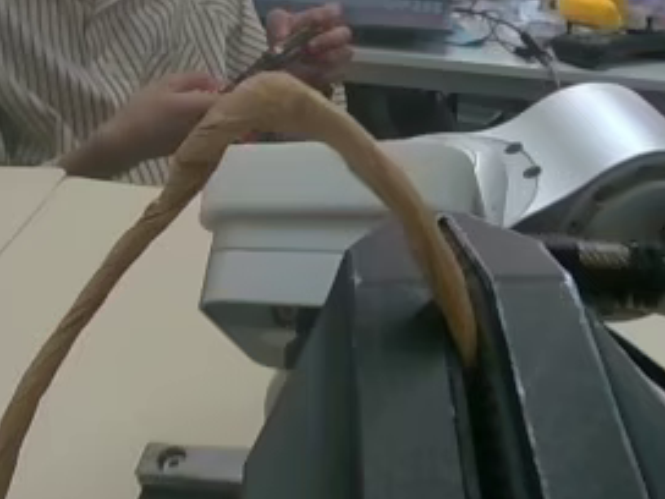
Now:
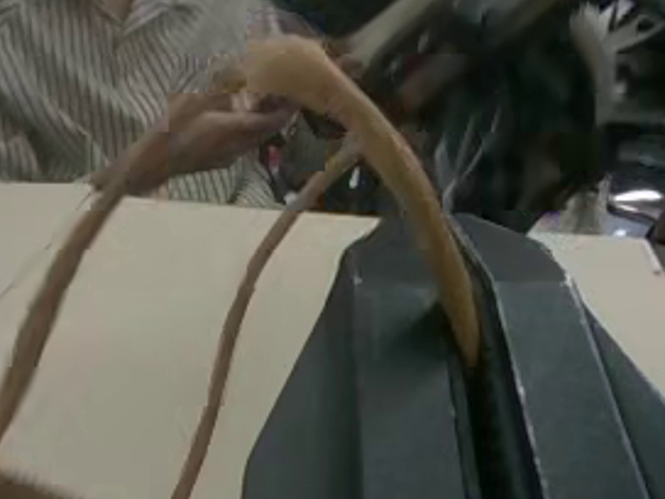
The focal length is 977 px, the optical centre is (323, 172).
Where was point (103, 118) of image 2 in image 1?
[73, 98]
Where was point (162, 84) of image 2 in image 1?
[134, 64]
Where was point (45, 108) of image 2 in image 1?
[12, 88]
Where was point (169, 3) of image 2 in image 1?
out of view
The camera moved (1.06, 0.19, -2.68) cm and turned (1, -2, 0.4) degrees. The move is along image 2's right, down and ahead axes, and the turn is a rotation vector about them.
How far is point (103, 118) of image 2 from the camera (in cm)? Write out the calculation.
Same point in image 1: (73, 98)
Lens distortion: small
Corrected for the turn = (73, 98) rotated by (-1, 2, -0.4) degrees = (109, 117)
Shift in x = 109 - 103 = 6 px, too small to triangulate
Depth: about 100.0 cm
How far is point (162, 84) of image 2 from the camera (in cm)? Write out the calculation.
Same point in image 1: (134, 64)
Lens distortion: small
Corrected for the turn = (134, 64) rotated by (-1, 2, -0.4) degrees = (169, 83)
Shift in x = 169 - 162 = 7 px, too small to triangulate
Depth: about 102.9 cm
